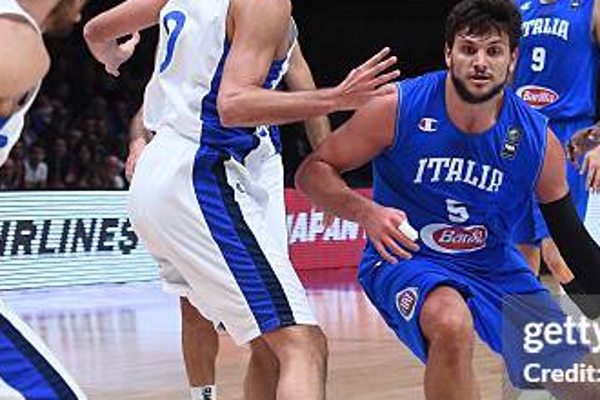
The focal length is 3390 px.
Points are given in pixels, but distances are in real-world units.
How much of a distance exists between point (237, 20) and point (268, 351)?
111 centimetres

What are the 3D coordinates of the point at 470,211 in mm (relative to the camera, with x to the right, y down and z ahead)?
(513, 36, 10224)

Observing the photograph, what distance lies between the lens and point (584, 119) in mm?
16672

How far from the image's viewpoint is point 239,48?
31.9 feet

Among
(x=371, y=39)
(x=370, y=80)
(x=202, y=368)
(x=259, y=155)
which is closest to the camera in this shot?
(x=370, y=80)

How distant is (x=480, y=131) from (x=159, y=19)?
124cm

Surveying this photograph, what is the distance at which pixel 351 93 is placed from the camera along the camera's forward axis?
9.07 m

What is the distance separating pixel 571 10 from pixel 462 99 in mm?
6357

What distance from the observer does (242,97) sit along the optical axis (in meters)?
9.46

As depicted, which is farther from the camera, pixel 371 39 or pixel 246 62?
pixel 371 39

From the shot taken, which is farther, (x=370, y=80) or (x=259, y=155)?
(x=259, y=155)

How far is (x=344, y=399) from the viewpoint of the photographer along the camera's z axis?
17.0m

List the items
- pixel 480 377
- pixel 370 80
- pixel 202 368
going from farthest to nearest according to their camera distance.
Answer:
pixel 480 377 → pixel 202 368 → pixel 370 80

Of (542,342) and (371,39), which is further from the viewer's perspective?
(371,39)

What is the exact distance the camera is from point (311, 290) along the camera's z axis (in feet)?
102

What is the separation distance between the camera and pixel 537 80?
16.6 meters

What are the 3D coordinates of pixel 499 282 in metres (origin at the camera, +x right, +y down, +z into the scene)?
(0.61, 0.25, 10.34)

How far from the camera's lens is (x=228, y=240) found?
989cm

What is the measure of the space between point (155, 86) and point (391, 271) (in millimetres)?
951

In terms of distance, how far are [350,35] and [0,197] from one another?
22339 millimetres

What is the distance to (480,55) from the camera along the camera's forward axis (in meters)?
9.92

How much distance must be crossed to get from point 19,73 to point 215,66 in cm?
325

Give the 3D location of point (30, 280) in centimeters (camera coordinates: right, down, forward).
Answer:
(-234, 70, 2950)
